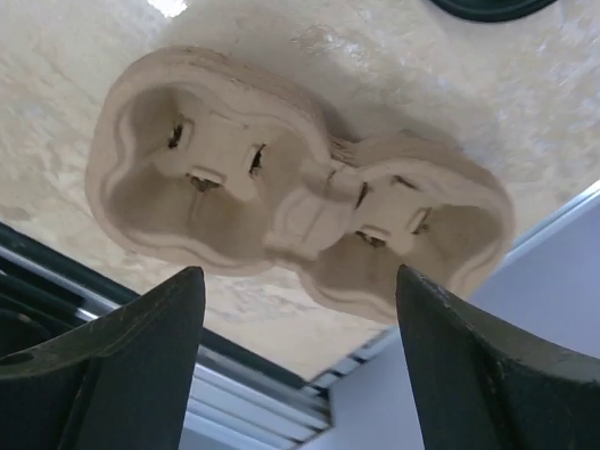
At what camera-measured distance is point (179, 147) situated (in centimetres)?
23.9

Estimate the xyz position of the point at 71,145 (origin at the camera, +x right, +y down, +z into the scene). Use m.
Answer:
(-0.138, -0.048, 0.269)

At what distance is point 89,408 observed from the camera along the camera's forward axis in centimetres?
6.8

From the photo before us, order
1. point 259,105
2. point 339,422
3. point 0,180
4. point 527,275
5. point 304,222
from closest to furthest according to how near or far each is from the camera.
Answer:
point 259,105, point 304,222, point 0,180, point 527,275, point 339,422

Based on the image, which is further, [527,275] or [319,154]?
[527,275]

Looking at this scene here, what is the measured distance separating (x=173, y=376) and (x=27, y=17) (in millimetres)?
213

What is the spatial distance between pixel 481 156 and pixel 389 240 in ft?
0.256

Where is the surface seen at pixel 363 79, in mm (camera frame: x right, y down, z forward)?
(36, -81, 248)

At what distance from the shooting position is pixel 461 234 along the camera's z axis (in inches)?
9.90

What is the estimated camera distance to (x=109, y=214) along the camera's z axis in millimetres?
218

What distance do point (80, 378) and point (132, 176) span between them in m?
0.166

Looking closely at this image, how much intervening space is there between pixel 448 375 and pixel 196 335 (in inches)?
2.91

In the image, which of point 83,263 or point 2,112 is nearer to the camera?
point 2,112

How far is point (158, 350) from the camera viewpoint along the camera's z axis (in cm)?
10.0

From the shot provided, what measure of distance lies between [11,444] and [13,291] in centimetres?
32.6

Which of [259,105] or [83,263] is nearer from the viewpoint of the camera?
[259,105]

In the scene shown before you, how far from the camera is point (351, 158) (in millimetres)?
214

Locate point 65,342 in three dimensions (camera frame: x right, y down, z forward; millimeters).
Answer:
(-43, 22, 83)

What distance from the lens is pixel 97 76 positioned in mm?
244

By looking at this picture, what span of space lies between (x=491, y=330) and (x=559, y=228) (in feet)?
0.985

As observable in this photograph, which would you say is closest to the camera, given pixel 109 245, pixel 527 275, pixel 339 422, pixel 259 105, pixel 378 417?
pixel 259 105

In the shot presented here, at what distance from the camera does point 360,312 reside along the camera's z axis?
27.2 centimetres

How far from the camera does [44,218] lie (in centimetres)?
30.2
